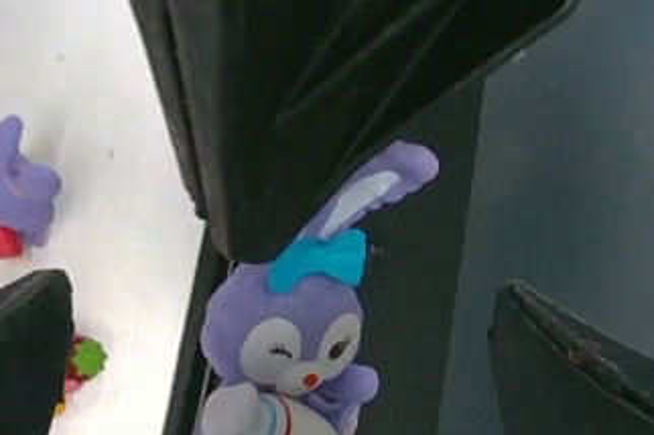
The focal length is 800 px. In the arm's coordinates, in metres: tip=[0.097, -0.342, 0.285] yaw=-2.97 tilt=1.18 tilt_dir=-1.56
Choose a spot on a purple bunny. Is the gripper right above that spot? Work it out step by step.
Purple bunny: at (283, 318)
Spot straight below the gripper: (249, 308)
Error right in the image ~ 0.008 m
Error up in the image ~ -0.002 m
Image right, in the arm's axes = (cos(yaw), sin(yaw)) = (cos(-2.97), sin(-2.97)) = (-0.985, -0.171)
Image up, in the arm's axes = (-sin(yaw), cos(yaw)) = (0.171, -0.985)
Move = error right * image right + error up * image up = 0.008 * (-0.985, -0.171) + (-0.002) * (0.171, -0.985) = (-0.008, 0.001) m
Target = tip + move = (0.097, -0.342) + (-0.008, 0.001) = (0.089, -0.341) m
Length of the move = sqrt((-0.008)**2 + 0.001**2) = 0.008 m
Lined up (within 0.02 m)? 0.008 < 0.02, so yes
